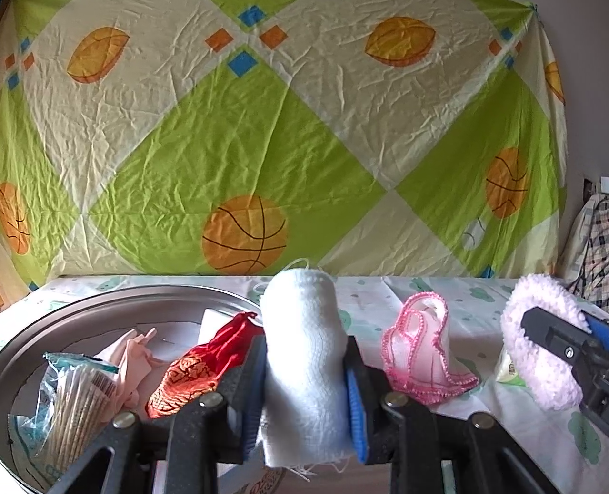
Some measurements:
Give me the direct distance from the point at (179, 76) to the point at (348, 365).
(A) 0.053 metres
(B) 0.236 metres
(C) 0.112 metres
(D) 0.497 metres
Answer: (D) 0.497 metres
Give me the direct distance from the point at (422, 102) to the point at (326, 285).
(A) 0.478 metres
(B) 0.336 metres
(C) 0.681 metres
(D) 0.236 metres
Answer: (A) 0.478 metres
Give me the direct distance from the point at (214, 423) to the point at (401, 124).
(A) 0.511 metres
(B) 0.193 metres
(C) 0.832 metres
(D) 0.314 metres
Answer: (A) 0.511 metres
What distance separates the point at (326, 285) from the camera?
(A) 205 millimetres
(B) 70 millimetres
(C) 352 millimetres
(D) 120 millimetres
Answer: (D) 120 millimetres
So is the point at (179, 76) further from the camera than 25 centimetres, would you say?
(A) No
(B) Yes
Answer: (B) Yes
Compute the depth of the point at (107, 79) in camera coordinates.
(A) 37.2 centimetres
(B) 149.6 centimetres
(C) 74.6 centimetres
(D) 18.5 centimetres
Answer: (A) 37.2 centimetres
